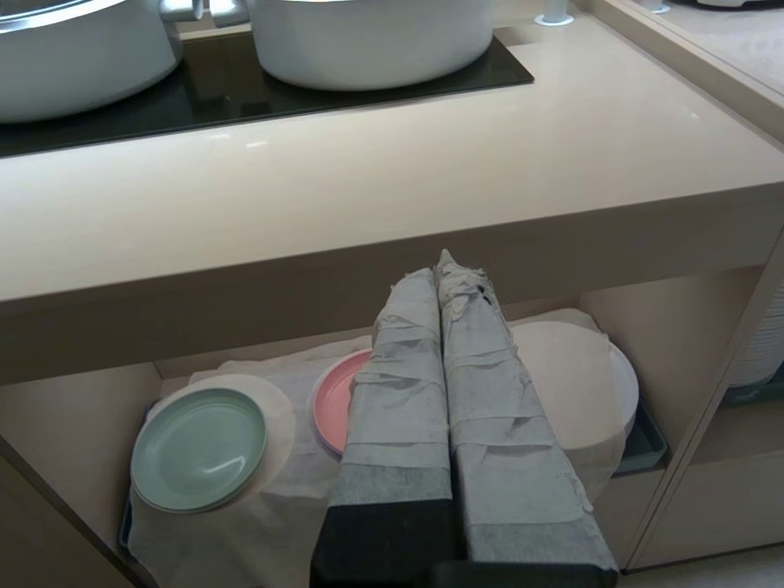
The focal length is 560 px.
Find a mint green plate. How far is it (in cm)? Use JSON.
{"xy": [199, 450], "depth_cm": 78.3}
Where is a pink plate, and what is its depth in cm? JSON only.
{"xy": [333, 385], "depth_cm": 84.2}
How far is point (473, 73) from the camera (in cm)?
67.4
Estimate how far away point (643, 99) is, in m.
0.589
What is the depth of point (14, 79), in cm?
61.5
